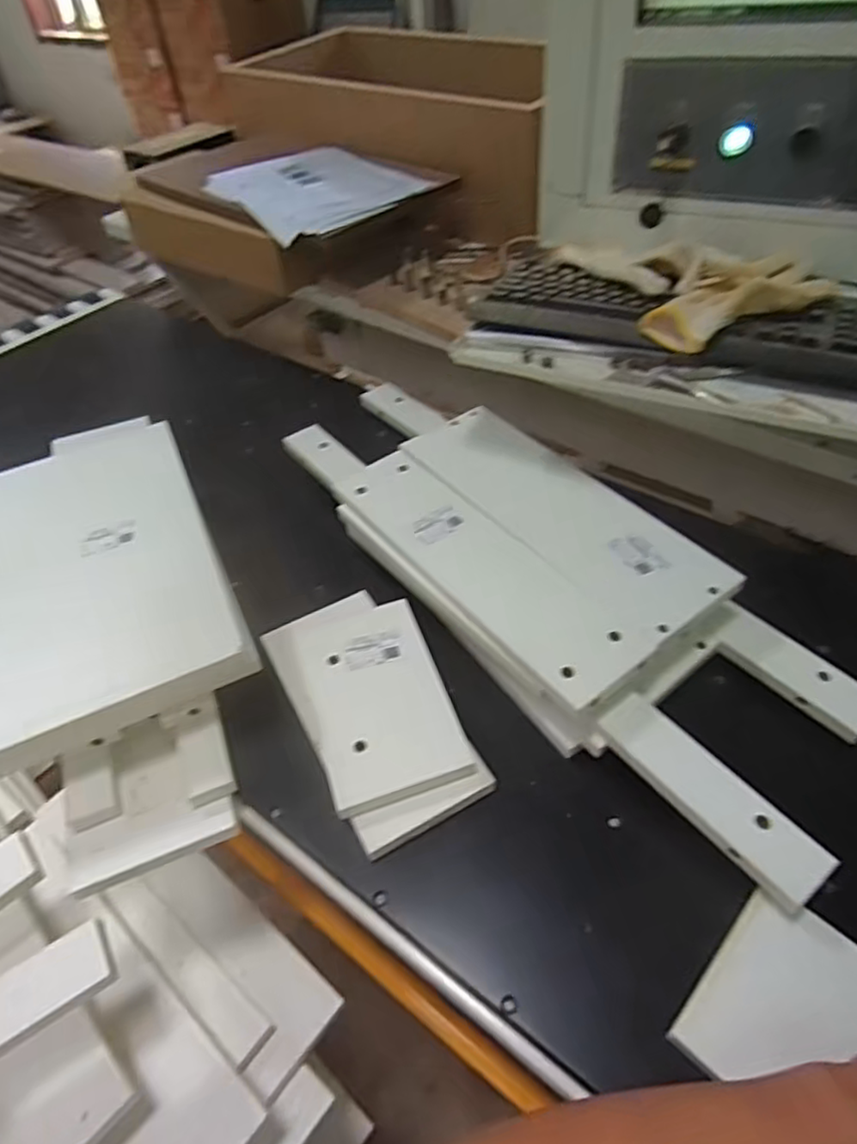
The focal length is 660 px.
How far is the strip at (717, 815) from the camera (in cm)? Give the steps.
Opposite edges: (609, 708), (818, 891)
True size: about 22.6 cm
Size in pixels = sqrt((818 - 609)^2 + (891 - 708)^2) = 278 px
Distance = focal length * true size / size in pixels = 660 * 22.6 / 278 = 53.7 cm
